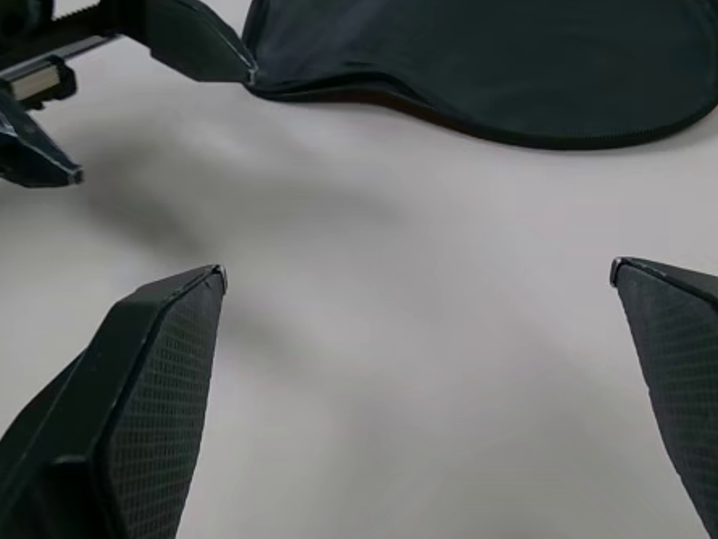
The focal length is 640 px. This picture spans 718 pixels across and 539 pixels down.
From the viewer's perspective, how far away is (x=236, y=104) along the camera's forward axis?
13.55 inches

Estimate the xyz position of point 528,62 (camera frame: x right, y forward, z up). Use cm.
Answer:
(8.8, 32.7, 10.8)

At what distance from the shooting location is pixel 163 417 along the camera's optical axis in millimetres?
76

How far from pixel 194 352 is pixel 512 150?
238 millimetres

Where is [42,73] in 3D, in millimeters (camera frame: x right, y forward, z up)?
(-114, 222, 70)

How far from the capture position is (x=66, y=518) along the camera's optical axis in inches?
2.42

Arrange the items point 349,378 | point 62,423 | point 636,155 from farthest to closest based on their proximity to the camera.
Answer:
point 636,155 > point 349,378 > point 62,423

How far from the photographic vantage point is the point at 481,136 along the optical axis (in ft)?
1.003

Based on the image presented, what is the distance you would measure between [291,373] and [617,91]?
22.0 cm

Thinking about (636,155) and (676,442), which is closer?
(676,442)

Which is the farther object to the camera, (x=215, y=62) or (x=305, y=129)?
(x=305, y=129)

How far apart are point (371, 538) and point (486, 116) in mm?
210

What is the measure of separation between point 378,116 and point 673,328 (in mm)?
260

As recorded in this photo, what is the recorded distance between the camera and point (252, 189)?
0.921 feet

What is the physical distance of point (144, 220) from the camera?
0.869ft

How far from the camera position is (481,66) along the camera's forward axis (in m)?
0.326

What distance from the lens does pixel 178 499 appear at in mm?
81

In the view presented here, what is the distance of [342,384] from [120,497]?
0.136 metres

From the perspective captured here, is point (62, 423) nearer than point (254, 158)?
Yes

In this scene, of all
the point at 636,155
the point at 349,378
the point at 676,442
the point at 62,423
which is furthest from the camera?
the point at 636,155

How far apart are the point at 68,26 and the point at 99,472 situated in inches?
8.45

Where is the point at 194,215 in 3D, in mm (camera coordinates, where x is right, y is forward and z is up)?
(-69, 267, 23)

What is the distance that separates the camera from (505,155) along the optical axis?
29.3 centimetres
